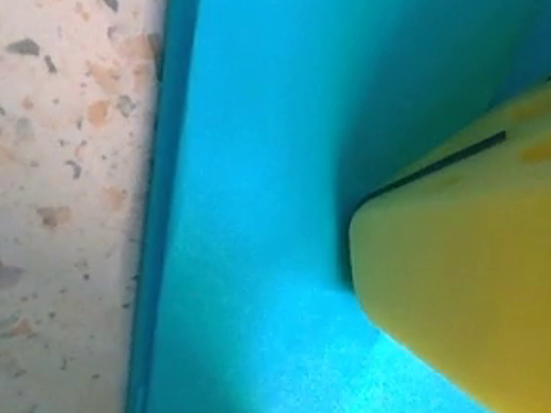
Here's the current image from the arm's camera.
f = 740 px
<question>How far away from the viewer does pixel column 275, row 277 sit?
1: 9.0 cm
2: 4.7 cm
3: 2.4 cm</question>
<answer>1</answer>
<question>how far apart pixel column 415, row 99 and pixel column 35, row 218
1: 5.5 cm
2: 11.3 cm</question>
<answer>1</answer>
<question>For this image, determine the depth of pixel column 169, row 192.
1: 14.3 cm
2: 25.7 cm
3: 8.0 cm
4: 45.9 cm</question>
<answer>3</answer>
